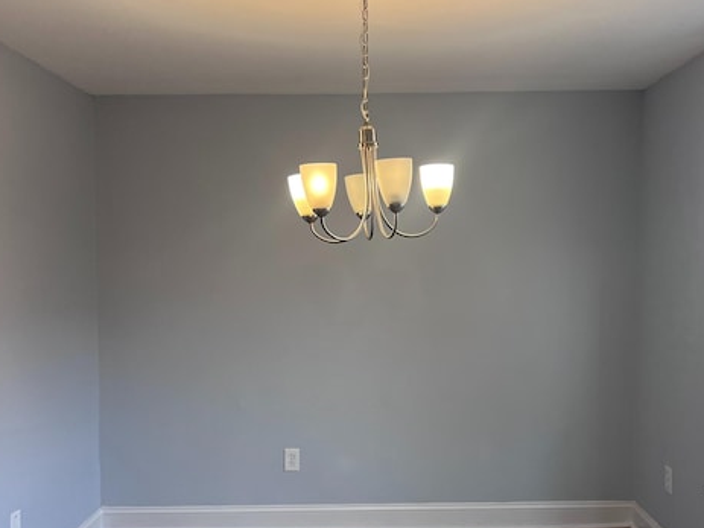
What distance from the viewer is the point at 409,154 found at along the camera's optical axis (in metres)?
3.22

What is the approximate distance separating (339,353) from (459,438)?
0.79 metres

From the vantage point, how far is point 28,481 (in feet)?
8.63

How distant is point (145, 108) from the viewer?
330cm

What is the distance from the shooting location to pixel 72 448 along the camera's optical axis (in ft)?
9.95

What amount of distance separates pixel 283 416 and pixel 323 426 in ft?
0.72

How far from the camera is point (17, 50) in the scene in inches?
103

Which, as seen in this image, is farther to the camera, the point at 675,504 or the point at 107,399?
the point at 107,399

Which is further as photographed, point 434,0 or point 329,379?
point 329,379

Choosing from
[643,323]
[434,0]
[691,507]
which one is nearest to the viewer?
[434,0]

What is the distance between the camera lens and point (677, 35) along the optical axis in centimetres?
235

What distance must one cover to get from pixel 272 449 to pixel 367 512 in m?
0.61

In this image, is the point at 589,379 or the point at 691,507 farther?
the point at 589,379

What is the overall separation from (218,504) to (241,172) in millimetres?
1776

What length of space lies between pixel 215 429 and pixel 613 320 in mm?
2212

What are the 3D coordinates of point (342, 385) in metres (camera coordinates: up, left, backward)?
(-0.66, 0.05, -3.24)

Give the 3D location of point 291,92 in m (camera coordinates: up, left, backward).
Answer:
(0.88, 0.31, -3.22)

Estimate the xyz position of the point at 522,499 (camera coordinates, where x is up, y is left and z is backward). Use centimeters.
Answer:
(-128, -92, -317)

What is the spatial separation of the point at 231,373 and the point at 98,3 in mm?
1839

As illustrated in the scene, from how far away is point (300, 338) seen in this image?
3.26 metres

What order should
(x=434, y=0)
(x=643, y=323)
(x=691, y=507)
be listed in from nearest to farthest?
(x=434, y=0), (x=691, y=507), (x=643, y=323)

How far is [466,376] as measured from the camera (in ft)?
10.5

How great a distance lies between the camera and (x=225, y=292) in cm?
327
